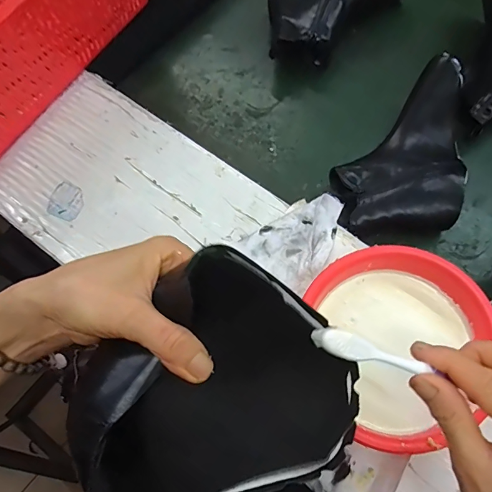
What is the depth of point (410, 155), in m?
0.488
